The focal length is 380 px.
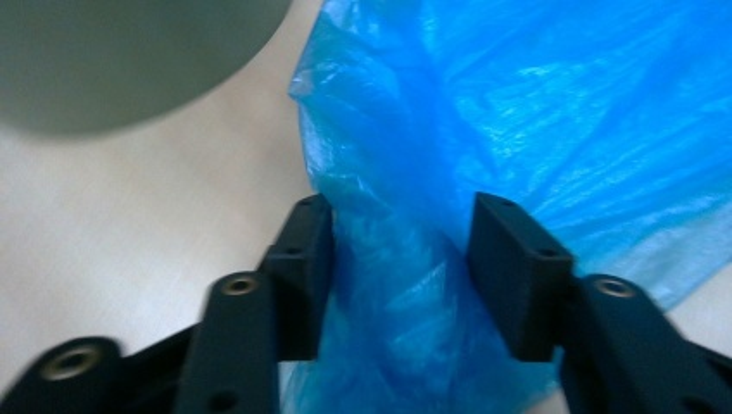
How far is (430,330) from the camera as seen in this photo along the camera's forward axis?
0.094 metres

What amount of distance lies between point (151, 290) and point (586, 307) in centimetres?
13.3

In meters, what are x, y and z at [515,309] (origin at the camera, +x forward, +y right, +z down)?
(0.076, 0.030, 0.021)

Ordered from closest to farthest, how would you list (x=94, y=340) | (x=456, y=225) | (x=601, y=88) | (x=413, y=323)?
(x=94, y=340) → (x=413, y=323) → (x=456, y=225) → (x=601, y=88)

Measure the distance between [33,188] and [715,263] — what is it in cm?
24.5

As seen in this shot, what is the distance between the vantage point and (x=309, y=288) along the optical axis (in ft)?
0.242

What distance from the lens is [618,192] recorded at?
124mm

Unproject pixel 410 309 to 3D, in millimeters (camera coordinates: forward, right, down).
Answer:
(94, 11, 26)

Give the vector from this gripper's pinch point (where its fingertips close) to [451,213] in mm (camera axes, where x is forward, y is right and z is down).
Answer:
(8, 19, -4)

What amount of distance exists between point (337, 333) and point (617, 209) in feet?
0.316

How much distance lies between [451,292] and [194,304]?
3.46 inches

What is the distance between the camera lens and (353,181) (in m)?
0.103

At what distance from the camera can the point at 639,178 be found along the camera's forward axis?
12.6 centimetres

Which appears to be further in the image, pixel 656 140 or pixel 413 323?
pixel 656 140

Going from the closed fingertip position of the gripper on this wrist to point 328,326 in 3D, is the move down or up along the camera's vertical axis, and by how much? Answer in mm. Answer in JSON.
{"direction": "down", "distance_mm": 25}

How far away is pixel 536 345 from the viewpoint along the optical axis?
0.246ft

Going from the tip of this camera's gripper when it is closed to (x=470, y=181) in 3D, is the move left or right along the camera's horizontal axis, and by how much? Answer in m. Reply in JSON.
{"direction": "right", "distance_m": 0.027}

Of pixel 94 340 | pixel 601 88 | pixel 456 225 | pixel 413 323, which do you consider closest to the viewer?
pixel 94 340

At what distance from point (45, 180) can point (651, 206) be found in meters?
0.226

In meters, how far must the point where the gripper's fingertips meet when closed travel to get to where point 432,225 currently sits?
0.013

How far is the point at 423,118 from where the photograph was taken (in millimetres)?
137

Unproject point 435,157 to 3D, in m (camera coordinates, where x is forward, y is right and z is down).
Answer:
(0.131, 0.025, -0.017)

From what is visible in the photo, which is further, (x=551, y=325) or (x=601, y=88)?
(x=601, y=88)

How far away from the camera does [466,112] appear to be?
0.144m

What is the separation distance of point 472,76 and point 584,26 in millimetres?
54

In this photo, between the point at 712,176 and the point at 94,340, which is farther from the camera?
the point at 712,176

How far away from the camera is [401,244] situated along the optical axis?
0.320 feet
